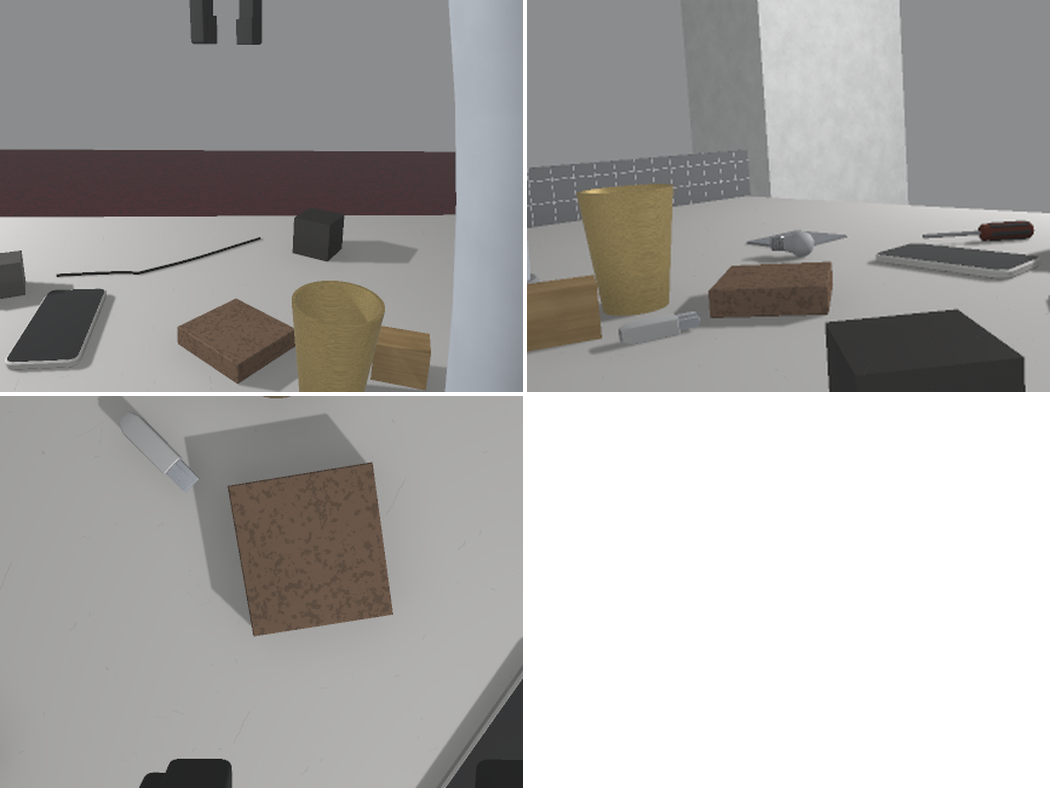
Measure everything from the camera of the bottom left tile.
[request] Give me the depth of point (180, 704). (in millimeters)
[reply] Somewhere near 399 millimeters.
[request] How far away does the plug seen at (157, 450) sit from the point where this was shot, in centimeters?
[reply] Close to 36.6 centimeters.
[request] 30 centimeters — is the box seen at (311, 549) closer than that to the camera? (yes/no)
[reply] No.
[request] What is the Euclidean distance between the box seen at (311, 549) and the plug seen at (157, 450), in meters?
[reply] Close to 0.105 meters.
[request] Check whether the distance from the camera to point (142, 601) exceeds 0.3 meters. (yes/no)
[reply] Yes.
